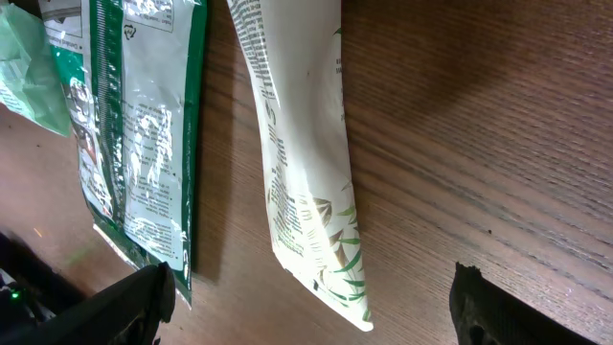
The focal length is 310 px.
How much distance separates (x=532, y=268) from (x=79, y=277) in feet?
1.43

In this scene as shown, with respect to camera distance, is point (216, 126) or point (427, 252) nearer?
point (427, 252)

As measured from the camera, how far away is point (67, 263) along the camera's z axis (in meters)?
0.36

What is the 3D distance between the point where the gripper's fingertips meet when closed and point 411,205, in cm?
7.8

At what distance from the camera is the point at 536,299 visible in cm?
13.9

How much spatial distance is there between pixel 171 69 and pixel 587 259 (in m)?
0.21

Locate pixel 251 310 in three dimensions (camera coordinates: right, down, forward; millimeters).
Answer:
(-40, 107, 237)

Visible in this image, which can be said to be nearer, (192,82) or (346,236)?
(346,236)

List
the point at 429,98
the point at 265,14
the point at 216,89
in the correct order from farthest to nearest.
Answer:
the point at 216,89 > the point at 429,98 > the point at 265,14

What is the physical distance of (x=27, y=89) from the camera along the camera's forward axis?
19.4cm

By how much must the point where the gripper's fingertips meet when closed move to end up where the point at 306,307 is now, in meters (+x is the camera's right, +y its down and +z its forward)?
(0.002, 0.056, 0.114)

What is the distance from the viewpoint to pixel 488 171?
0.425 ft

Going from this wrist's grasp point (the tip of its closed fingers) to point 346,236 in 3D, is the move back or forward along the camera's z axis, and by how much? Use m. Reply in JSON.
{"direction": "forward", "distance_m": 0.037}

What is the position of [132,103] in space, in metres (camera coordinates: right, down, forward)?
(-0.102, -0.041, 0.183)

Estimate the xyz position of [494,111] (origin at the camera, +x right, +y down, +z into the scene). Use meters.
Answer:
(0.075, -0.023, 0.121)

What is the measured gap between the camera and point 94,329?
0.212ft

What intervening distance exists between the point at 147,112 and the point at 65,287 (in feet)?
1.15

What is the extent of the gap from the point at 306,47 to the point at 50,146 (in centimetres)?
29.0

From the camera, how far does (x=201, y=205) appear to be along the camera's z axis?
21.8 centimetres

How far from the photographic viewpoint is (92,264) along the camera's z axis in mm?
333

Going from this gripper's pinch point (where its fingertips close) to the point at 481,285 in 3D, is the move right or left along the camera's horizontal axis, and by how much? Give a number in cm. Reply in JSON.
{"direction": "right", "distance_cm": 4.6}

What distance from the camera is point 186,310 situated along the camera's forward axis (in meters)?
0.28

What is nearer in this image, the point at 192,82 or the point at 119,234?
the point at 192,82

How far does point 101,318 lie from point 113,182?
0.18m

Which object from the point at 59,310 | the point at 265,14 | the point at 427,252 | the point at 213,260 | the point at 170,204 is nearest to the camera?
the point at 265,14

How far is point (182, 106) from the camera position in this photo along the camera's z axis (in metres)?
0.17

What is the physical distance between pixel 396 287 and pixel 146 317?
0.13 meters
